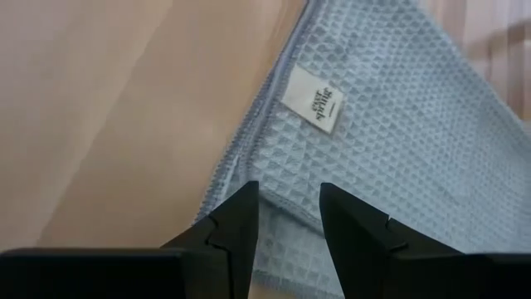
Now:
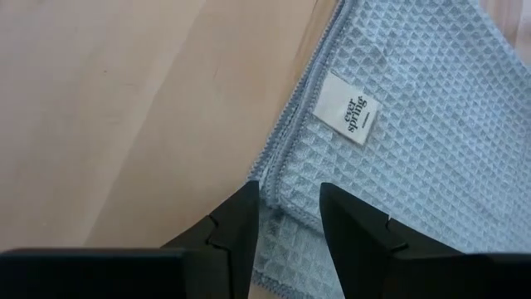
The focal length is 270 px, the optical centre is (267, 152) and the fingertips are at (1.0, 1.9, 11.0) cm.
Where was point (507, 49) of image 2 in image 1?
[454, 51]
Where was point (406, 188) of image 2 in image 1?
[374, 172]
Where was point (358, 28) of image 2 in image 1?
[322, 27]
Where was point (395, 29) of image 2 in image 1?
[356, 31]
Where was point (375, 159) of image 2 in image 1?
[343, 146]
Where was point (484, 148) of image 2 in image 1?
[442, 137]
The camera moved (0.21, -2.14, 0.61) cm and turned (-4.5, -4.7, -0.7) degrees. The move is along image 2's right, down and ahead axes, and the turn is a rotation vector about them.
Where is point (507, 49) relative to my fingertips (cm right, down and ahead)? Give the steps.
Same point in image 1: (454, 51)
Lens distortion: small
Corrected for the turn = (454, 51) rotated by (4.5, 4.7, 0.7) degrees = (498, 21)
Disparity in y = 21 - 49 = -28 px
Pixels from centre = 21 - 152 = -131 px
Depth = (focal length * move down - pixels from centre * move ahead) / disparity = (270 * (-2.14) - (-131) * 0.61) / (-28) = (-577.8 - (-79.91)) / (-28) = -497.89 / (-28) = 17.8 cm
Right of the camera ~ 16.0 cm
Down from the camera ~ -6.9 cm
From the fingertips = (right, down, depth) - fingertips = (16.0, -6.9, 17.8) - (1.0, 1.9, 11.0) = (15.0, -8.8, 6.8) cm
If I closed now, would that point be between the fingertips? no
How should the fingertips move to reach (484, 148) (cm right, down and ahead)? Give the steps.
Same point in image 1: (442, 137)
Lens distortion: small
Corrected for the turn = (442, 137) rotated by (4.5, 4.7, 0.7) degrees = (477, 116)
Disparity in y = 116 - 148 = -32 px
Pixels from centre = 116 - 152 = -36 px
Depth = (focal length * move down - pixels from centre * move ahead) / disparity = (270 * (-2.14) - (-36) * 0.61) / (-32) = (-577.8 - (-21.96)) / (-32) = -555.84 / (-32) = 17.4 cm
Right of the camera ~ 14.2 cm
Down from the camera ~ -0.2 cm
From the fingertips = (right, down, depth) - fingertips = (14.2, -0.2, 17.4) - (1.0, 1.9, 11.0) = (13.2, -2.1, 6.4) cm
If I closed now, would that point be between the fingertips? no
